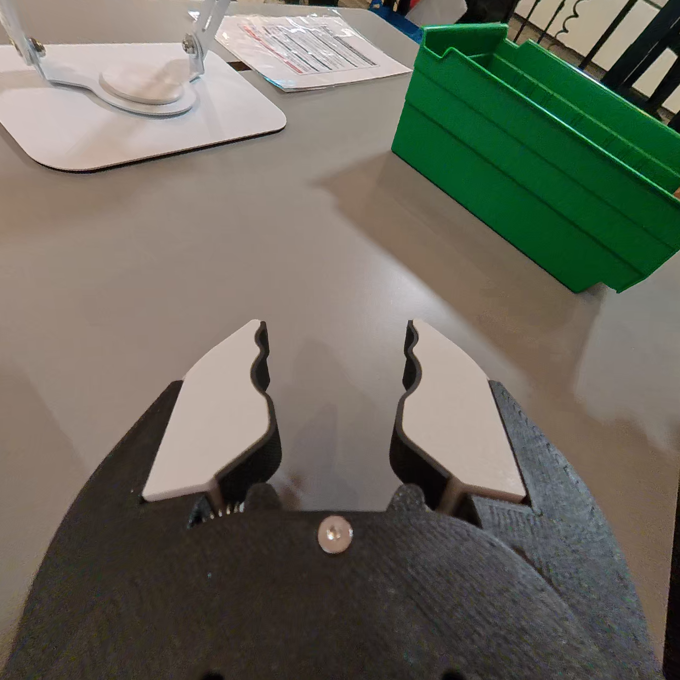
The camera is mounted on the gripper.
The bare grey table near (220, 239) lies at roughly 0.21 meters from the camera.
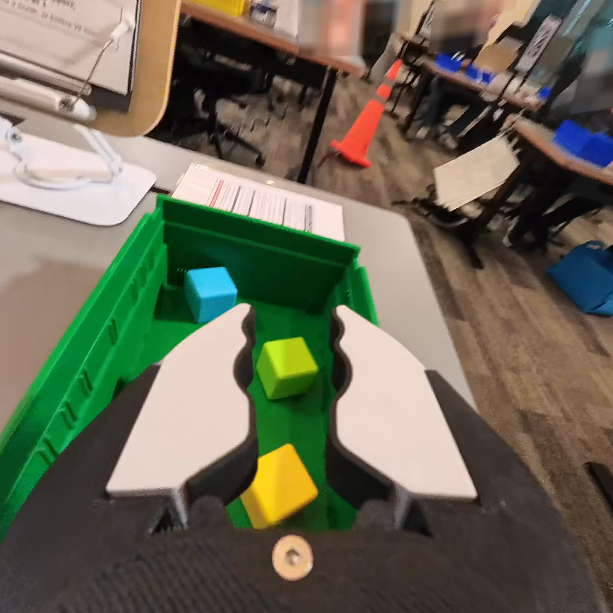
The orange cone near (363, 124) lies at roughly 2.81 meters from the camera.
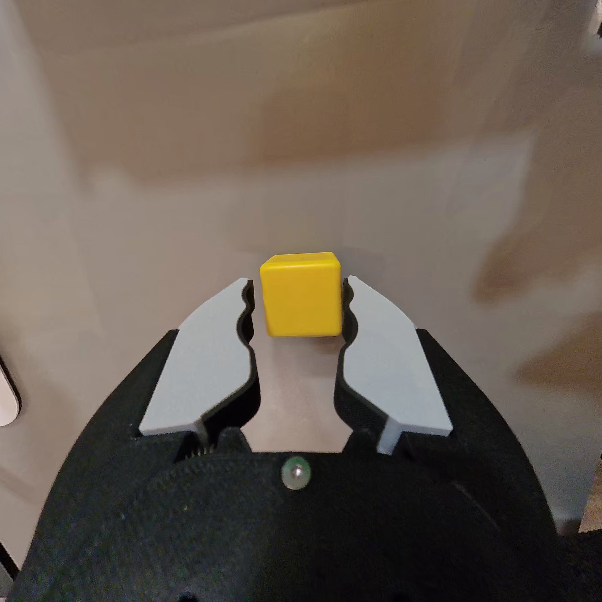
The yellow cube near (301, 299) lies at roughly 0.13 meters from the camera.
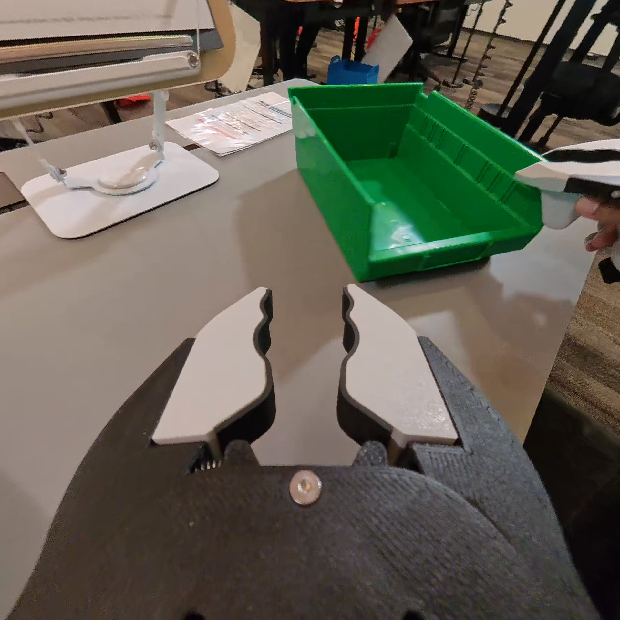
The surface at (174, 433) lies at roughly 0.06 meters from the camera.
